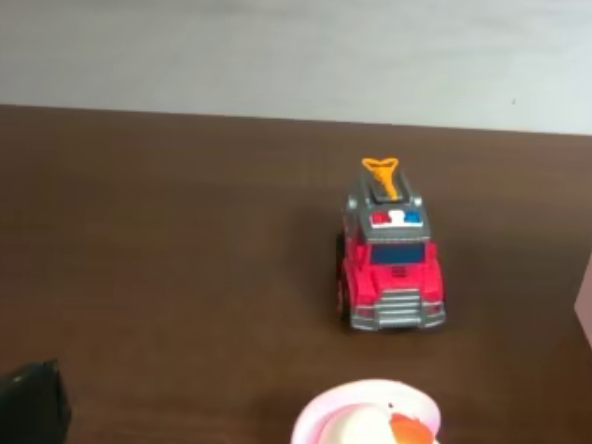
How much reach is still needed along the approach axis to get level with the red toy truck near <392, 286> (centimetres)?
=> Approximately 20.4 centimetres
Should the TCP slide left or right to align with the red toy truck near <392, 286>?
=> Right
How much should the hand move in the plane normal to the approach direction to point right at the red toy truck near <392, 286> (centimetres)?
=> 3.3 centimetres to the right / 12.6 centimetres down
